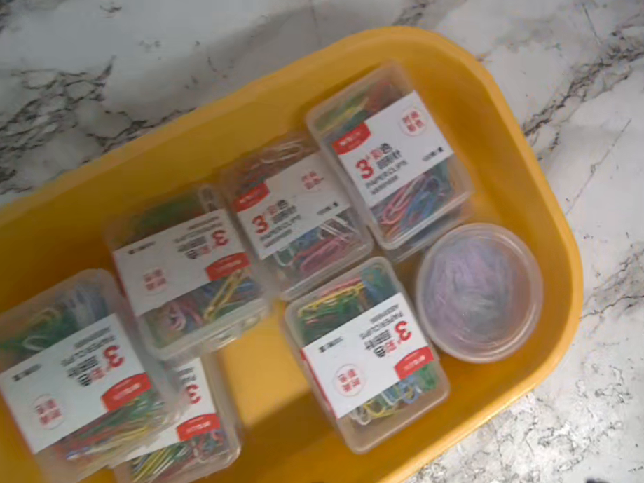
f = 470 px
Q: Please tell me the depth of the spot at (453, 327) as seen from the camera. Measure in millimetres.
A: 204 millimetres.
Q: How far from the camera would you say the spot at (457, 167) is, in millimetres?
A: 206 millimetres.
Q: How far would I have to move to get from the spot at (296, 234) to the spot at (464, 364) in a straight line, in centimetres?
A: 9.7 centimetres.
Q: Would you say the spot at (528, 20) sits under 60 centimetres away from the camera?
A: Yes.
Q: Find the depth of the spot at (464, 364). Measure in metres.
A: 0.215 metres.
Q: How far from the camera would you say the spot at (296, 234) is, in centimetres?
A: 22.4 centimetres.
